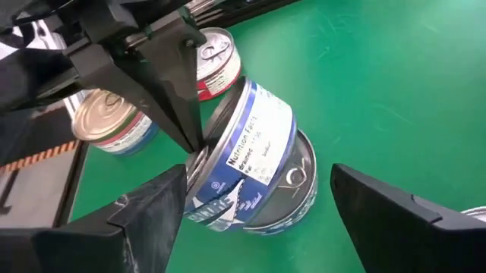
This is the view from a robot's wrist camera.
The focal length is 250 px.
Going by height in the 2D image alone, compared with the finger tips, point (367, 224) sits lower.
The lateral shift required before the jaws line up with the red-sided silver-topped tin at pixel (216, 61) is 37 millimeters left.
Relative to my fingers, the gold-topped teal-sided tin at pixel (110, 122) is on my left.
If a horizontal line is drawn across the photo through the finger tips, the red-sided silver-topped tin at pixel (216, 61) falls above it.
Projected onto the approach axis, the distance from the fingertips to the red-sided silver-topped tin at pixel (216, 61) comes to 168 millimeters.
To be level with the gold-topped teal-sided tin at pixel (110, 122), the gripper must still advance 133 millimeters.
